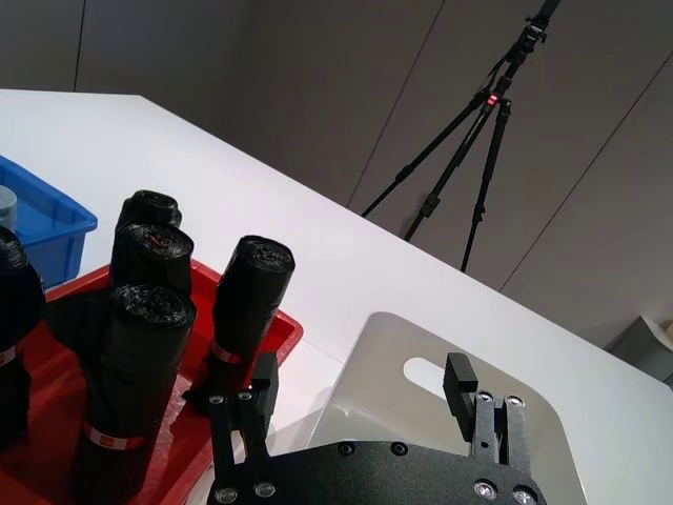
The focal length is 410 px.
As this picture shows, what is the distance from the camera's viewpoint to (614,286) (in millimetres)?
2584

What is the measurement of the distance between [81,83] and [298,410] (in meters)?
1.71

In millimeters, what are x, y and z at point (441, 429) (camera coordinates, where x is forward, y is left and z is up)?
(449, -112, -190)

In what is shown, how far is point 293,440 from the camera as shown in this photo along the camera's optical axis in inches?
15.64

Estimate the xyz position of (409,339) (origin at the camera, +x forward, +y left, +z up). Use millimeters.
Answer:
(436, -75, -88)

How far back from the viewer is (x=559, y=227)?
261.8 cm

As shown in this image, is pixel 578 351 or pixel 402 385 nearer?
pixel 402 385

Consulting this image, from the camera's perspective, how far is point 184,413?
35.7 cm

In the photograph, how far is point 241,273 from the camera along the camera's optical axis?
29.4 cm

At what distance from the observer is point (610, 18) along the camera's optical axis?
2.18m

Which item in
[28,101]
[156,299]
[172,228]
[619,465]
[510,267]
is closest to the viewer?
[156,299]

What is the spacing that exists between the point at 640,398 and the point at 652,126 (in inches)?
81.77

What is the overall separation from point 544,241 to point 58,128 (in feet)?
8.82

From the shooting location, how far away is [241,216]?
2.495 feet

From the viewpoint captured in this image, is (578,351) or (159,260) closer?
(159,260)

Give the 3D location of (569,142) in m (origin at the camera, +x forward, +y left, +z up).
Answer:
(2.458, -1.386, 0.677)

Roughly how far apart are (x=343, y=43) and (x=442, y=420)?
8.684 feet

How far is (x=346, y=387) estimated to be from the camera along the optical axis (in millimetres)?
452

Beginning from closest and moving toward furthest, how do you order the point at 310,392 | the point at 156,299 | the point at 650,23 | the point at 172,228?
1. the point at 156,299
2. the point at 172,228
3. the point at 310,392
4. the point at 650,23

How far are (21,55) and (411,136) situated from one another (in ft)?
6.85

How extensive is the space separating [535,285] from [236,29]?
243.7 cm

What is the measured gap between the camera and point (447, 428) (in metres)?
0.45

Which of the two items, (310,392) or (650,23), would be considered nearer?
(310,392)
